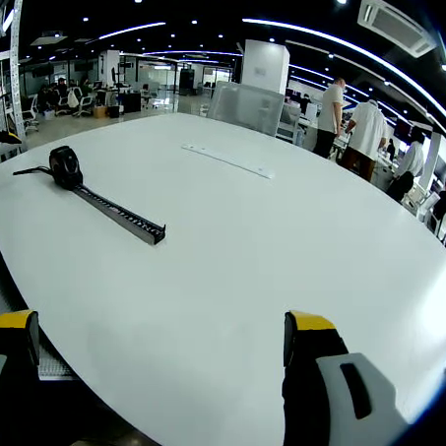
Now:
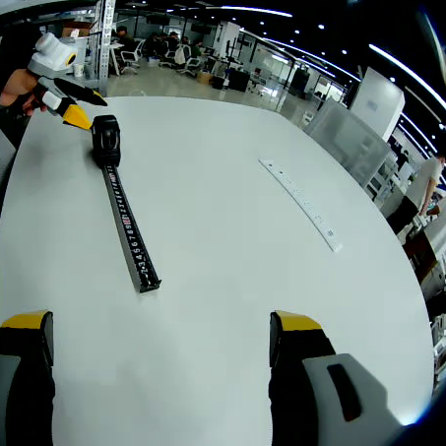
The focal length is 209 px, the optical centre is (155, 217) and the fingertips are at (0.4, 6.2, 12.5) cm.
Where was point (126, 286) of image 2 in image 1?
[138, 246]
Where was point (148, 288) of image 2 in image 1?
[158, 238]
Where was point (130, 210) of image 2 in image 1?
[112, 202]
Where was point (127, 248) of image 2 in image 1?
[127, 223]
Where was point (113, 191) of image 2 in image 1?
[91, 198]
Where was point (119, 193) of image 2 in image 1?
[96, 197]
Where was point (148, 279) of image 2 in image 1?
[155, 231]
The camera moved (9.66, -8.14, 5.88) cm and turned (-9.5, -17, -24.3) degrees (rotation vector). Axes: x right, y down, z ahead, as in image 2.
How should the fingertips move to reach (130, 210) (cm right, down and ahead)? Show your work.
Match in image 1: (112, 202)
Lens distortion: small
Without the rotation = (112, 202) rotated by (9.5, 17, 24.3) degrees = (190, 164)
Disparity in x = 190 − 130 = 60 px
Pixels from centre = 190 − 155 = 35 px
Depth = (focal length × move right − pixels from centre × move ahead) / disparity = (209 × 9.66 − 35 × 5.88) / 60 = (2018.94 − 205.8) / 60 = 1813.14 / 60 = 30.2 cm
Right of the camera = (x − centre x) × depth / focal length = (130 − 155) × 30.2 / 209 = -3.6 cm
Down from the camera = (y − centre y) × depth / focal length = (210 − 217) × 30.2 / 209 = -1.0 cm
Offset = (right, down, depth) − fingertips = (-3.6, -1.0, 30.2) − (0.4, 6.2, 12.5) = (-4.0, -7.2, 17.7) cm
Would the fingertips close on that exact spot? no
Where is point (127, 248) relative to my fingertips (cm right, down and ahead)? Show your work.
Match in image 1: (127, 223)
Lens distortion: small
Without the rotation = (127, 223) rotated by (9.5, 17, 24.3) degrees = (195, 190)
Disparity in x = 195 − 127 = 68 px
Pixels from centre = 195 − 155 = 40 px
Depth = (focal length × move right − pixels from centre × move ahead) / disparity = (209 × 9.66 − 40 × 5.88) / 68 = (2018.94 − 235.2) / 68 = 1783.74 / 68 = 26.2 cm
Right of the camera = (x − centre x) × depth / focal length = (127 − 155) × 26.2 / 209 = -3.5 cm
Down from the camera = (y − centre y) × depth / focal length = (248 − 217) × 26.2 / 209 = 3.9 cm
Offset = (right, down, depth) − fingertips = (-3.5, 3.9, 26.2) − (0.4, 6.2, 12.5) = (-3.9, -2.3, 13.7) cm
Would the fingertips close on that exact spot? no
